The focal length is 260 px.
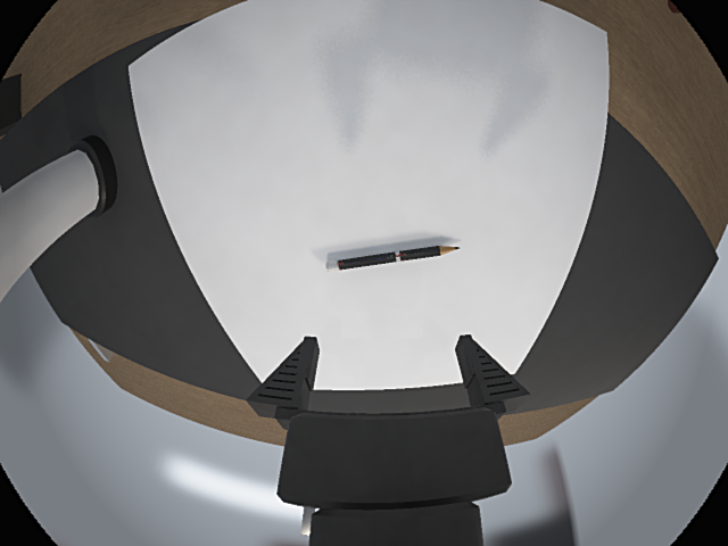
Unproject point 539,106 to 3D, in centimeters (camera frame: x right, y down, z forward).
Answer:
(12.8, -12.1, 12.6)

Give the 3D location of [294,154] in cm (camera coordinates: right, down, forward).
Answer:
(-4.9, -8.3, 16.0)

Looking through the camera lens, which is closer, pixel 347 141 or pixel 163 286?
pixel 347 141

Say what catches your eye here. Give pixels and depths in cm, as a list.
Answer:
- pencil (388, 257): 20.1 cm

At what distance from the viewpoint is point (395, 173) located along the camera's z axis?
16.8 centimetres

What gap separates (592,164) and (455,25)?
0.524 feet

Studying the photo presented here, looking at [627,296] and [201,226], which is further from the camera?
[627,296]

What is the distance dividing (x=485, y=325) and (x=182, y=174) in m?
0.335

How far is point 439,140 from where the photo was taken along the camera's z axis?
152 mm

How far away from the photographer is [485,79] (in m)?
0.122

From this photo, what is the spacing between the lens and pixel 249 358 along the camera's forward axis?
0.315 metres

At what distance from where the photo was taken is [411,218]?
189 mm

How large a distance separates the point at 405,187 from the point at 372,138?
0.139 feet

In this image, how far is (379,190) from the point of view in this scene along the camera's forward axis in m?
0.176

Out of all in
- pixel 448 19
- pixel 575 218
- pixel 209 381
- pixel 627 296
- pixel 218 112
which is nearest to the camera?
pixel 448 19

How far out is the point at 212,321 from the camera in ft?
0.896

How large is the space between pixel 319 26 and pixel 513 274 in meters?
0.259

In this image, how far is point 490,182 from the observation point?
0.549 feet
